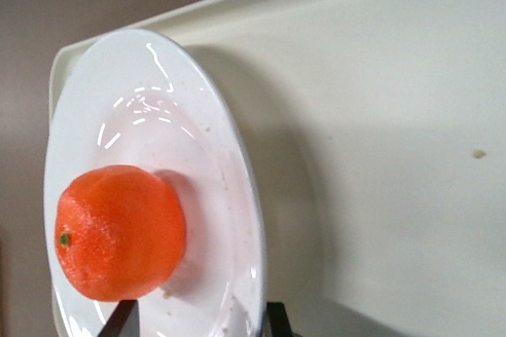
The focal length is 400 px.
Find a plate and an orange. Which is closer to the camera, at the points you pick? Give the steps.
Plate: at (138, 105), depth: about 22.3 cm
Orange: at (119, 225), depth: about 17.8 cm
Comparison: 17.8 < 22.3
Closer to the camera: orange
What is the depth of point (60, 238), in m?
0.185
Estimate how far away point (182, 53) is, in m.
0.169
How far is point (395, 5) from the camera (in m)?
0.138
